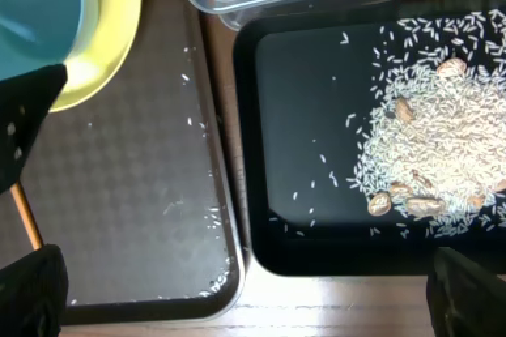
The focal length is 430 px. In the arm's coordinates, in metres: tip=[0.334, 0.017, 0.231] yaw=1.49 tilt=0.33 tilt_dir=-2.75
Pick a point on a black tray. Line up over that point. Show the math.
Black tray: pixel (296, 103)
Where the gripper would land: (291, 131)
Error right in the picture ≈ 0.003 m
Error up in the picture ≈ 0.022 m
Picture right, in the arm's axes = (cos(yaw), sin(yaw)) = (cos(1.49), sin(1.49)) = (0.081, 0.997)
Picture up, in the arm's axes = (-sin(yaw), cos(yaw)) = (-0.997, 0.081)
Move = error right × picture right + error up × picture up = 0.003 × (0.081, 0.997) + 0.022 × (-0.997, 0.081) = (-0.022, 0.005) m
Target = tip + move = (0.334, 0.017) + (-0.022, 0.005) = (0.312, 0.022) m
Distance to move = √((-0.022)² + 0.005²) = 0.023 m
Lined up before the move (within 0.02 m)? 0.023 ≥ 0.02, so no
